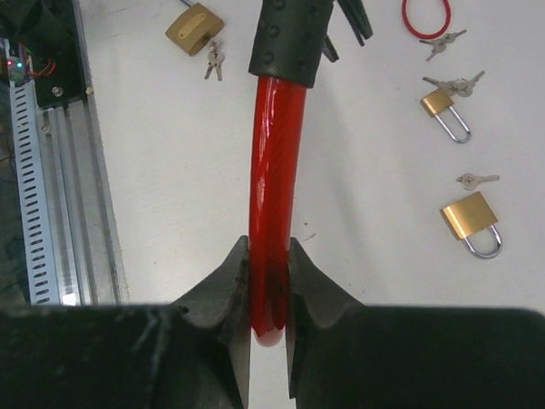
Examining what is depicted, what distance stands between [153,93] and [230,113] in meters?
0.115

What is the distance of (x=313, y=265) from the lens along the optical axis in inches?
4.26

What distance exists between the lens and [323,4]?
90 mm

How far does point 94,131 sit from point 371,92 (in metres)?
0.376

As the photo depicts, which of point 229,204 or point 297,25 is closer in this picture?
point 297,25

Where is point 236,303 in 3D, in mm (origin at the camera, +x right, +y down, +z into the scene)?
(-8, 23, 82)

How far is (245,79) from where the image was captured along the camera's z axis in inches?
18.62

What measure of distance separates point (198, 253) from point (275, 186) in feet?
1.136

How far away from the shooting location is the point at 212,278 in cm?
9.7

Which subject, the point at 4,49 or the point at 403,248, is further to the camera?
the point at 4,49

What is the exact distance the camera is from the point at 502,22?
0.451 metres

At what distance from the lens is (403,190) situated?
41.9 cm

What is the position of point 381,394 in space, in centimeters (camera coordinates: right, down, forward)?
(1.0, 1.7, 3.1)

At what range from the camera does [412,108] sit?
0.440 m

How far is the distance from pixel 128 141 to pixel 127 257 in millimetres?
155

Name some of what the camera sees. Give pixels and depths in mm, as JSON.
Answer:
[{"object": "black sleeve", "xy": [290, 28], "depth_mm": 89}]

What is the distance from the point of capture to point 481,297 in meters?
0.385

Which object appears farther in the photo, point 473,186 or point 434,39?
point 434,39
